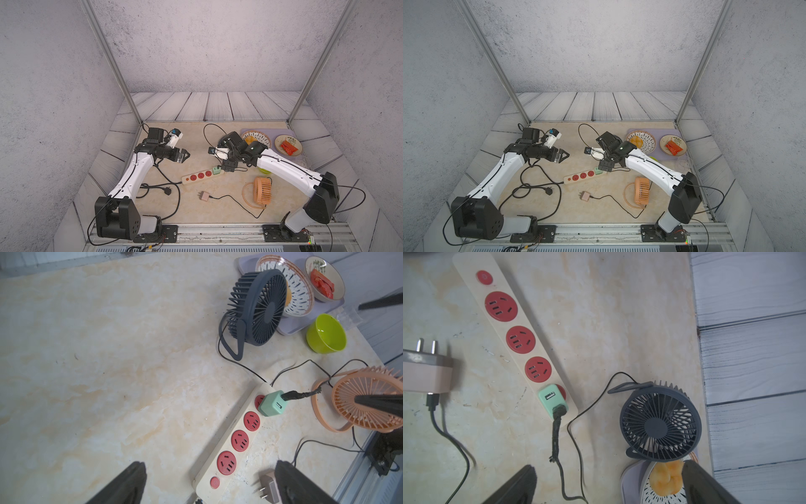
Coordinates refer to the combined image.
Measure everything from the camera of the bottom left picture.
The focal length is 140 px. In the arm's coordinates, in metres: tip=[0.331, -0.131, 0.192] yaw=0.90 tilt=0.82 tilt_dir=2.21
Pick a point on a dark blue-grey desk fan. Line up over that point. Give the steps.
Dark blue-grey desk fan: at (259, 307)
Spot straight below the gripper: (179, 444)
Error right in the image ≈ 0.124 m
Error up in the image ≈ 0.225 m
Image right, in the arm's axes = (cos(yaw), sin(yaw)) = (cos(0.90), sin(0.90)) = (0.622, 0.783)
Image up, in the arm's axes = (-sin(yaw), cos(yaw)) = (-0.783, 0.622)
Move = error right · image right + error up · image up = 0.124 · (0.622, 0.783) + 0.225 · (-0.783, 0.622) = (-0.099, 0.237) m
New position = tip + move = (0.331, -0.131) + (-0.099, 0.237) = (0.232, 0.106) m
Distance to move = √((-0.099)² + 0.237²) = 0.257 m
Lined up before moving (within 0.02 m)? 0.257 ≥ 0.02, so no
